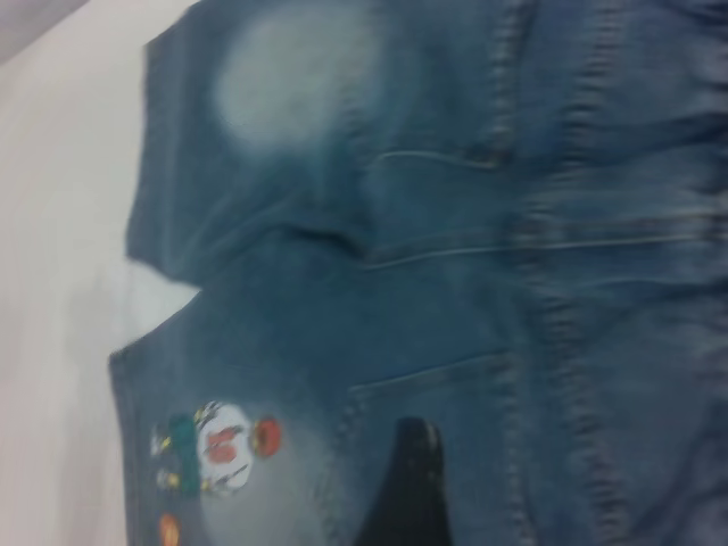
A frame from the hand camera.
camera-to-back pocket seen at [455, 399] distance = 34.7 cm.
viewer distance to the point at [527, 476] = 31.5 cm.
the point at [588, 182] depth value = 31.8 cm.
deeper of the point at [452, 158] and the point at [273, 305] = The point at [273, 305].
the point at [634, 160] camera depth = 30.8 cm.
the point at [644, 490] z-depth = 28.4 cm.
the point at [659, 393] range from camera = 28.3 cm.
